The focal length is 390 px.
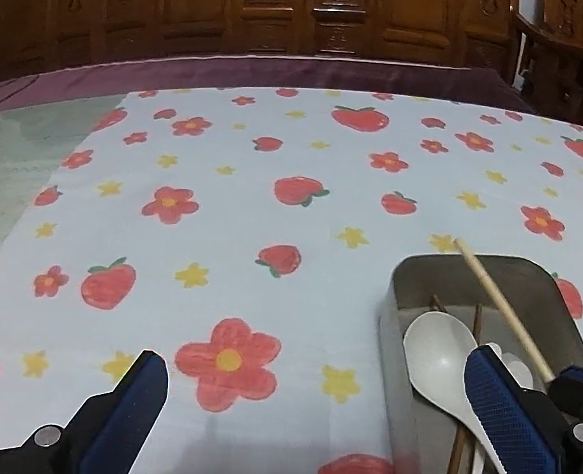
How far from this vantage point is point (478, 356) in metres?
0.102

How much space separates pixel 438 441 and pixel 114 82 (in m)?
1.112

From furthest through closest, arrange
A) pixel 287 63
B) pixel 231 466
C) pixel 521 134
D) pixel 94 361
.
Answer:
pixel 287 63 > pixel 521 134 > pixel 94 361 > pixel 231 466

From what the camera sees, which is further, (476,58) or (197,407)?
(476,58)

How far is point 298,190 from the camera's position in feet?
1.266

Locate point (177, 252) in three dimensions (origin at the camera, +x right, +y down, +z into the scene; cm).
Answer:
(-9.6, 1.3, 32.1)

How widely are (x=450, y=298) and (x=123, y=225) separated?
290 mm

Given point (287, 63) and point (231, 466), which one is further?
point (287, 63)

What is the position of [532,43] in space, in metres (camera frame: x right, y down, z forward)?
(0.706, -0.585, 0.909)

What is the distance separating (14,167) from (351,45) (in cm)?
100.2

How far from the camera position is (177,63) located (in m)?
1.056

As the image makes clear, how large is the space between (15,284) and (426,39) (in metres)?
1.222

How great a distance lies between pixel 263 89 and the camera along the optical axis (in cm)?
59.2

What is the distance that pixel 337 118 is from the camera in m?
0.514

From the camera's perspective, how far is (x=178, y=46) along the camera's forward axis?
3.721 ft

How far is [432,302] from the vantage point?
26.9 cm

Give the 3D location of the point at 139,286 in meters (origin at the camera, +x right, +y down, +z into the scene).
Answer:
(-0.120, 0.038, 0.292)

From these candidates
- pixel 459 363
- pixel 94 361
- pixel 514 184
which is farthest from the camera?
pixel 514 184

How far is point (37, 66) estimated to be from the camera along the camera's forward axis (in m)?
1.166

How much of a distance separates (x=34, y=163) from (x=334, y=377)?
0.467 m

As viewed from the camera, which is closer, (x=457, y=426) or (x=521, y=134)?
(x=457, y=426)

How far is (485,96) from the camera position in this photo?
916 mm

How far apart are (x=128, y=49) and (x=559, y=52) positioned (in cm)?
130.6
